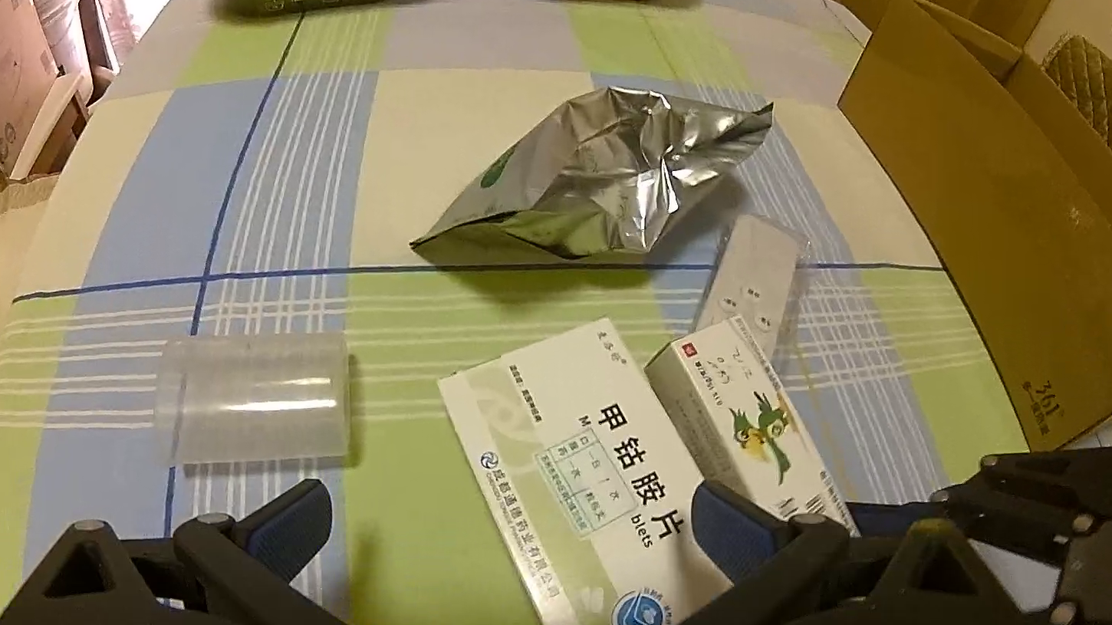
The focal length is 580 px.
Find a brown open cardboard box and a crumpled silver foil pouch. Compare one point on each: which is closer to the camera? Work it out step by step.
Brown open cardboard box: pixel (986, 227), depth ≈ 27.8 cm
Crumpled silver foil pouch: pixel (603, 181), depth ≈ 23.9 cm
Comparison: 23.9 < 27.8
Closer to the camera: crumpled silver foil pouch
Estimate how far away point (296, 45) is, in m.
0.348
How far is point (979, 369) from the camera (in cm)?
28.0
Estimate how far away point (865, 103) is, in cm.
37.5
